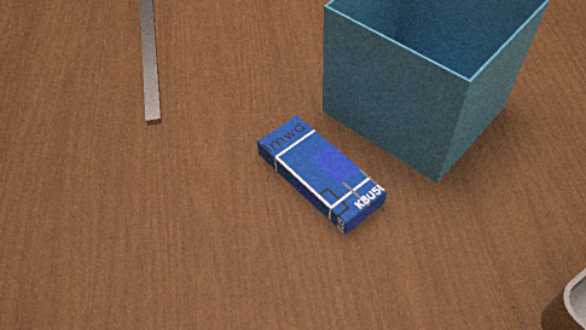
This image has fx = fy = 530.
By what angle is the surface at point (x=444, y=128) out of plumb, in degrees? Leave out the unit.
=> 0
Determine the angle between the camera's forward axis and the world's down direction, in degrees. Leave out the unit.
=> 37
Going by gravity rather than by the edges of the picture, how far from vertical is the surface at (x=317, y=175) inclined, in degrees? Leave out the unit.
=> 90
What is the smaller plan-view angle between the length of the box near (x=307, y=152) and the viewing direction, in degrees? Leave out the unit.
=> 38
